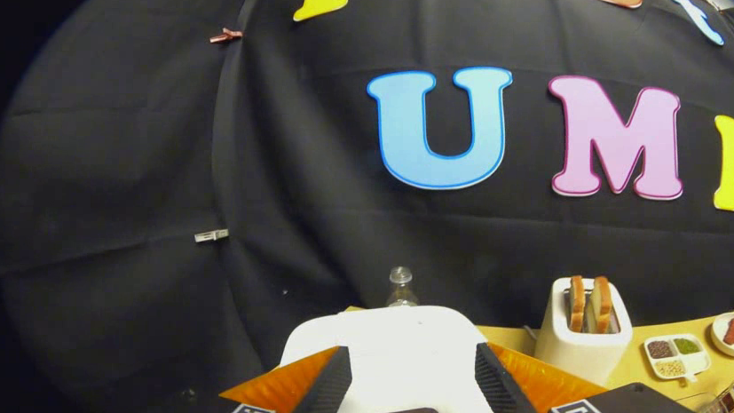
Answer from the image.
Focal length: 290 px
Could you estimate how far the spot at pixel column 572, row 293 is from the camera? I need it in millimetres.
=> 309
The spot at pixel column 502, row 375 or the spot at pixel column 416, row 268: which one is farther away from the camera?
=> spot at pixel column 416, row 268
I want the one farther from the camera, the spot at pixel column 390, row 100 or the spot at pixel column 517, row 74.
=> spot at pixel column 390, row 100
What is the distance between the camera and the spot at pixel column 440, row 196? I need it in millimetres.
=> 599
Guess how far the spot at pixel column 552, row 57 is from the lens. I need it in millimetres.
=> 443
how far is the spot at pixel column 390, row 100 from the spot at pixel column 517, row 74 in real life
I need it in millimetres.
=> 296
